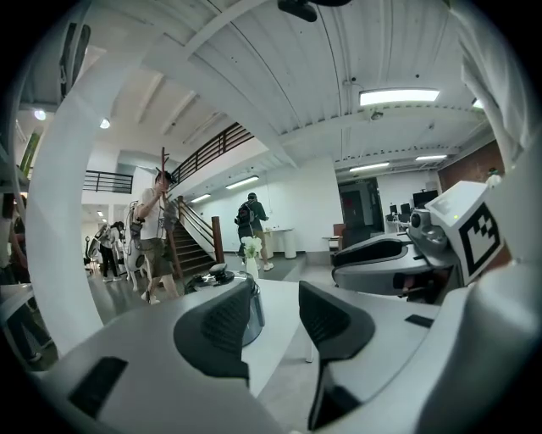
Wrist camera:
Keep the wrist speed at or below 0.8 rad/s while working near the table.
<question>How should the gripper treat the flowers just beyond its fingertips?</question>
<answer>Gently, without crushing them</answer>
<question>Compute the depth of the staircase at pixel (182, 241) in camera coordinates. Reply in plain English.</question>
<answer>Around 3.08 metres.</answer>
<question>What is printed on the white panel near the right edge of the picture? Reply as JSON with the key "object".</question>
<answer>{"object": "black and white square marker"}</answer>
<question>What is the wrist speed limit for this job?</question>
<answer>0.8 rad/s</answer>
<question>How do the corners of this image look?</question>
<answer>Black, from the round fisheye view</answer>
<question>Depth ordering question: the point at (253, 267) in front of the point at (329, 171) relative to the camera? (Y/N)</question>
<answer>Y.</answer>
